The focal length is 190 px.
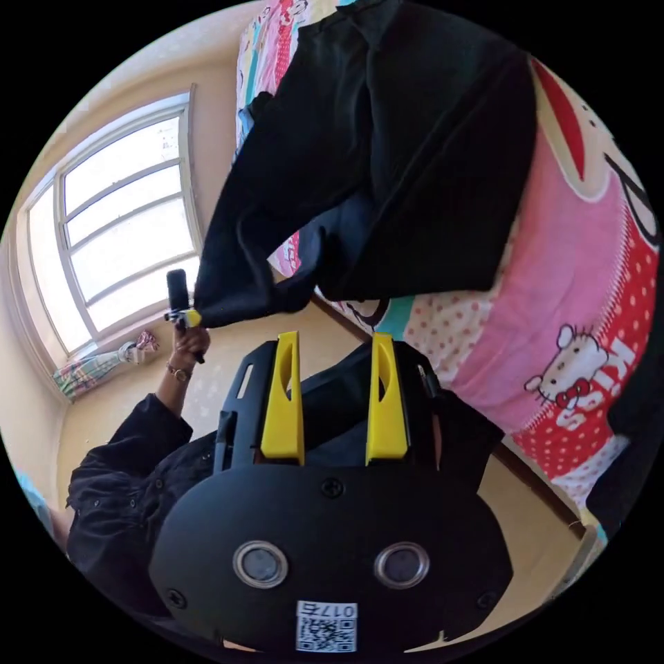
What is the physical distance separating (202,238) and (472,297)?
1721 mm

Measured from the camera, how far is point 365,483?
0.148ft

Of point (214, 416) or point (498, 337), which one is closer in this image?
point (498, 337)

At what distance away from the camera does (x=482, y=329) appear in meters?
0.17

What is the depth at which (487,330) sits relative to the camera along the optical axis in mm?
162

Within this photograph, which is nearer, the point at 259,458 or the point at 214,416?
the point at 259,458

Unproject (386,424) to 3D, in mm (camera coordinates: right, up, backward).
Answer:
(21, -32, -68)

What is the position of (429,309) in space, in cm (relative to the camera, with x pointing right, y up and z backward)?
(12.3, 3.7, -22.2)

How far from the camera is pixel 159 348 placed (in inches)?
51.59

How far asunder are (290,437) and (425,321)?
22.5 centimetres

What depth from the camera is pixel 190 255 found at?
51.28 inches

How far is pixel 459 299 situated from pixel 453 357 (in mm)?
71

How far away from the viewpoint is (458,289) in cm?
17.6

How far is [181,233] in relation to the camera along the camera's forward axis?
116.9 centimetres

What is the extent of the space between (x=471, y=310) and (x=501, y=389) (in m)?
0.09

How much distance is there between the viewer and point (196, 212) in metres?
1.03

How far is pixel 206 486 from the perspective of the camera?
0.04 metres

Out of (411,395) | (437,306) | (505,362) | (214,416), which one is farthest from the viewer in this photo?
(214,416)

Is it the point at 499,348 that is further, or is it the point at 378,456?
the point at 499,348

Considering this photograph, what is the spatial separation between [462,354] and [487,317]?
5.4 centimetres

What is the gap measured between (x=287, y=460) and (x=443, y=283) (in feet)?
0.68

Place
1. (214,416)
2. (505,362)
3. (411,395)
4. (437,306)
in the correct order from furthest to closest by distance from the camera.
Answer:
(214,416)
(437,306)
(505,362)
(411,395)

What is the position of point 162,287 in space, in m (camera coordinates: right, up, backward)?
(-1.508, 0.463, -1.293)
